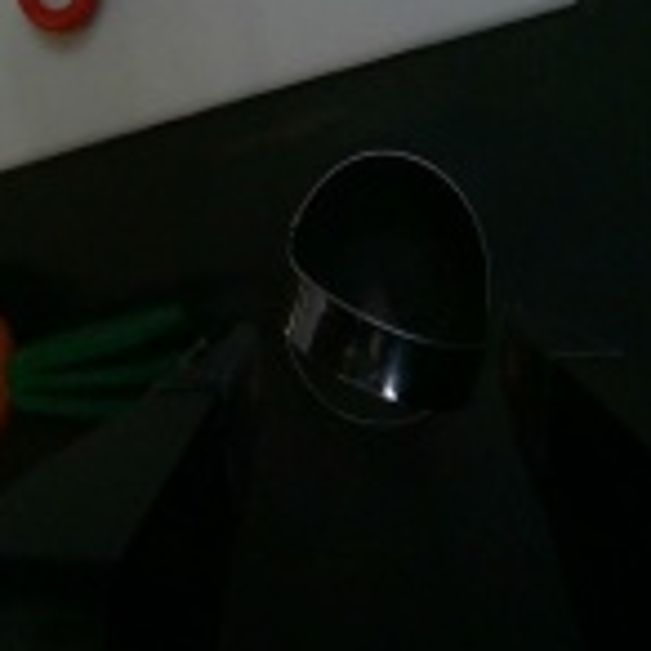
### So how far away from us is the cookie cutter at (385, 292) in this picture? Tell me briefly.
Around 0.208 metres.

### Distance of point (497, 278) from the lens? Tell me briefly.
Roughly 0.207 metres from the viewpoint.

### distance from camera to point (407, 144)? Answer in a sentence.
It's about 0.201 metres away.

